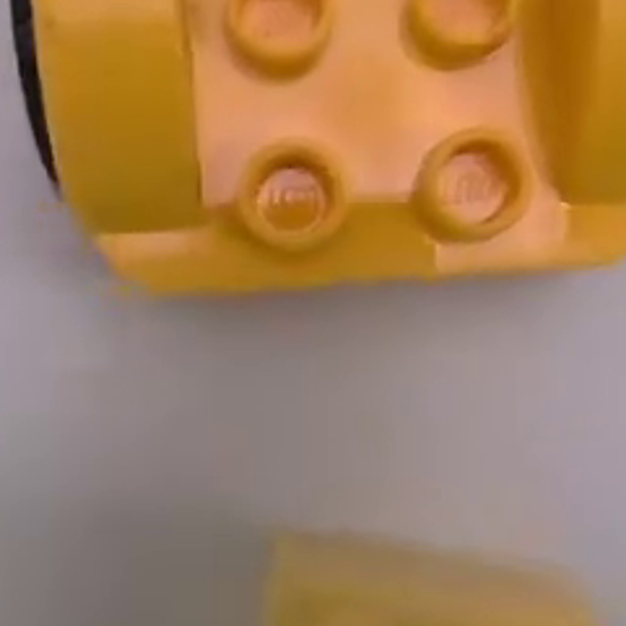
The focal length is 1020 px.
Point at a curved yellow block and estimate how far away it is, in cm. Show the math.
Location: (112, 55)
Endpoints: (38, 36), (185, 25)
Size in pixels = √((185 - 38)² + (36 - 25)²) = 147 px
Physical size ≈ 1.1 cm
Distance = focal length · physical size / size in pixels = 1020 · 1.1 / 147 = 7.6 cm
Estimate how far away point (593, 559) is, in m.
0.11
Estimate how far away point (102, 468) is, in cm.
11.1
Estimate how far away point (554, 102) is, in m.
0.09
